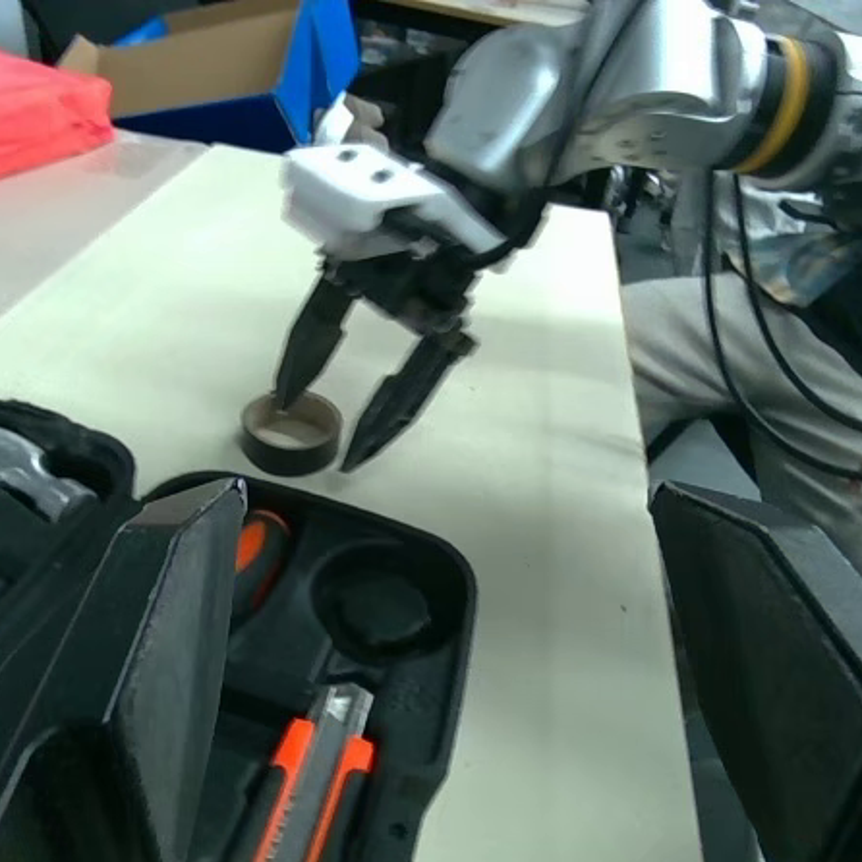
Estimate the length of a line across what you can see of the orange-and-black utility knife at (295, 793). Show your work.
Physical size ≈ 2.7 cm
Endpoints: (266, 780), (350, 817)
Size in pixels = √((350 − 266)² + (817 − 780)²) = 92 px
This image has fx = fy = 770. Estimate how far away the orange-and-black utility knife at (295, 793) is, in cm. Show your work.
Distance from the camera = focal length × physical size / size in pixels = 770 × 2.7 / 92 = 22.6 cm
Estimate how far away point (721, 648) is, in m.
0.08
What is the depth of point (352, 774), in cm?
23.0
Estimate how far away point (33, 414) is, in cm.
33.2
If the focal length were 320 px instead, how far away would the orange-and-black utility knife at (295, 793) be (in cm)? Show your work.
Distance from the camera = focal length × physical size / size in pixels = 320 × 2.7 / 92 = 9.4 cm
